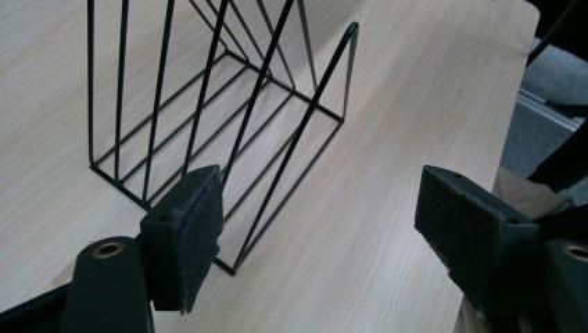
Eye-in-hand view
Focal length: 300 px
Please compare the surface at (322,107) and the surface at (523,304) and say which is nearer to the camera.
the surface at (523,304)
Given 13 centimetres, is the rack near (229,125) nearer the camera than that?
nope
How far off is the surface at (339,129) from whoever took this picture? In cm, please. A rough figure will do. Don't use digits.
thirty-two centimetres
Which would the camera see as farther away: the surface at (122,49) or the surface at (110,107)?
the surface at (110,107)
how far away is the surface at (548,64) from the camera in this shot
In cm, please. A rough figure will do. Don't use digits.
one hundred forty-four centimetres
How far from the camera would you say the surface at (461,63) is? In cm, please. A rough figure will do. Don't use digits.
forty centimetres
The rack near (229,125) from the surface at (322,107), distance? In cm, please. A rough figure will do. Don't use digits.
ten centimetres
